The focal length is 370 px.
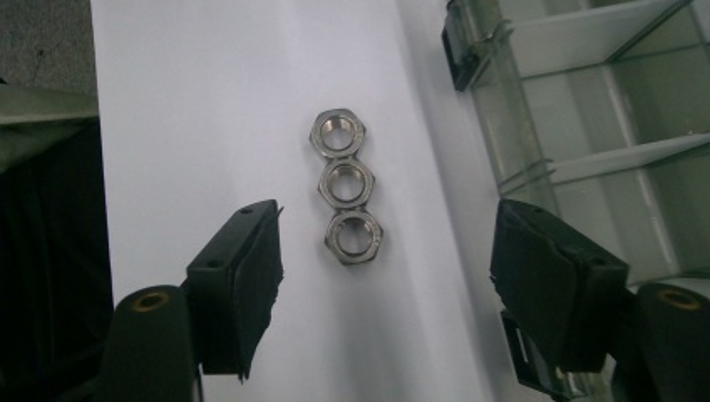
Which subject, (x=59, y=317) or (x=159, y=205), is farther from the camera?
(x=59, y=317)

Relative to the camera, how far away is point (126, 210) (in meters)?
0.156

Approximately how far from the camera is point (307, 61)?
0.544 feet

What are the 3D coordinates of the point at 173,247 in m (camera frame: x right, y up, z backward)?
(-0.077, -0.020, -0.154)

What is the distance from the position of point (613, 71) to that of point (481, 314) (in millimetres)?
121

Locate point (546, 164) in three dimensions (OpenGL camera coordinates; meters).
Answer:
(0.060, 0.011, -0.113)

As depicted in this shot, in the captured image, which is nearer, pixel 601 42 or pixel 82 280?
pixel 601 42

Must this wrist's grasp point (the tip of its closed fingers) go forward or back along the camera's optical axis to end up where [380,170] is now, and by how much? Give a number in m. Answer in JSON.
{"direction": "forward", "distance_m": 0.045}

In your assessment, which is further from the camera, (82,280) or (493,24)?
(82,280)

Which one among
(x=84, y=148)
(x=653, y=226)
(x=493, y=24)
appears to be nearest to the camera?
(x=493, y=24)

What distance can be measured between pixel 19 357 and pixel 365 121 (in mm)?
248

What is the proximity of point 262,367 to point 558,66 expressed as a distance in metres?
0.177

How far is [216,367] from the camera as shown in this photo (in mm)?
70

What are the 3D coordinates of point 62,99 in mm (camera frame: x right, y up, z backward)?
(-259, 90, -320)

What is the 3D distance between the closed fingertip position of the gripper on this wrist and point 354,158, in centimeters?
4.6

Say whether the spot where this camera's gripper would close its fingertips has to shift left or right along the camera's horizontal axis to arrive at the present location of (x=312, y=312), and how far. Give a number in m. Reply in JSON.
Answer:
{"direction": "left", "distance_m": 0.026}

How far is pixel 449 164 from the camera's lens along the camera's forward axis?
157 mm

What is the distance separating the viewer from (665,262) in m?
0.149

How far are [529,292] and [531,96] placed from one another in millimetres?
111

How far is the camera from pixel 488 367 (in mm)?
145

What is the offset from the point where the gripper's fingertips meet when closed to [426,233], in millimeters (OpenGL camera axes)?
(21, -7, -41)

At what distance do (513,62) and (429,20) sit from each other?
67mm

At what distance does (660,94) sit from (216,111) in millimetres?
182

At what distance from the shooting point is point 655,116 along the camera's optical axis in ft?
0.475

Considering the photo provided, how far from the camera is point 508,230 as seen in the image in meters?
0.090

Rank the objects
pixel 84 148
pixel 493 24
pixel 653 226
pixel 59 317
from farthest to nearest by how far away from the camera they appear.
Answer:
1. pixel 84 148
2. pixel 59 317
3. pixel 653 226
4. pixel 493 24

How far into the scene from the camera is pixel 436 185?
0.156 m
